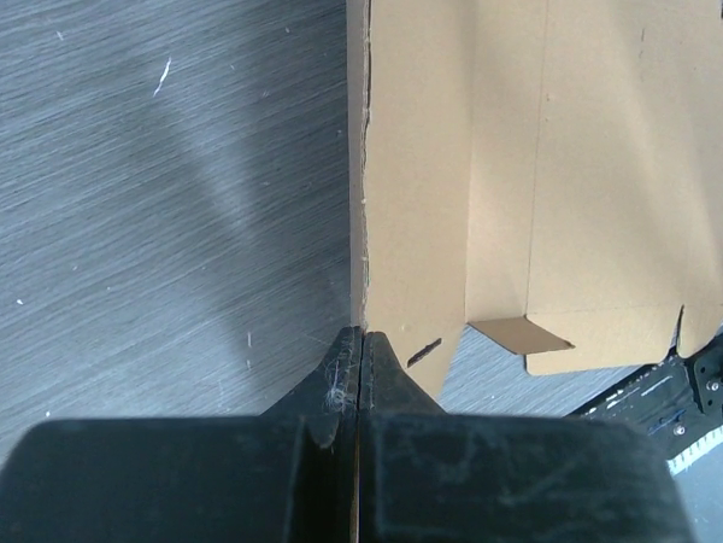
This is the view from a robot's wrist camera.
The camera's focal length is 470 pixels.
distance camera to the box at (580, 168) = 15.4 inches
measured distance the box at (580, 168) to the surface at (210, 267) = 12.0 inches
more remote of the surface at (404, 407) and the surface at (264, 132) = The surface at (264, 132)
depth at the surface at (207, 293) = 12.4 inches
